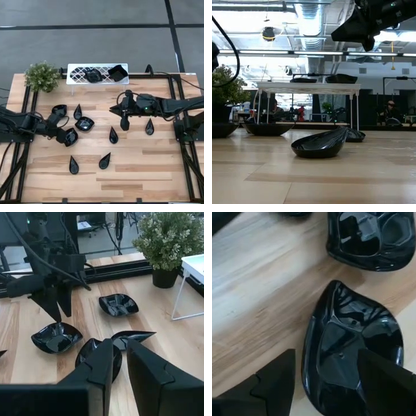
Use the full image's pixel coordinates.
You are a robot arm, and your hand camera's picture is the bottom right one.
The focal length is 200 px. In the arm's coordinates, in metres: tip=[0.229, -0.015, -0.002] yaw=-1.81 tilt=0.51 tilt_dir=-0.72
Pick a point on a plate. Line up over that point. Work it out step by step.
Plate: pixel (351, 344)
Spot straight below the gripper: (314, 356)
Offset right in the image ≈ 0.028 m
Offset up in the image ≈ 0.008 m
Image right, in the arm's axes = (cos(yaw), sin(yaw)) = (cos(-1.81), sin(-1.81)) = (-0.237, -0.972)
Image up, in the arm's axes = (-sin(yaw), cos(yaw)) = (0.972, -0.237)
Move = offset right · image right + offset up · image up = 0.028 · (-0.237, -0.972) + 0.008 · (0.972, -0.237) = (0.001, -0.029) m
Goal = tip + move = (0.229, -0.015) + (0.001, -0.029) = (0.230, -0.044) m
Length of the move = √(0.001² + (-0.029)²) = 0.029 m
Lined up already (within 0.02 m)? 0.029 ≥ 0.02, so no
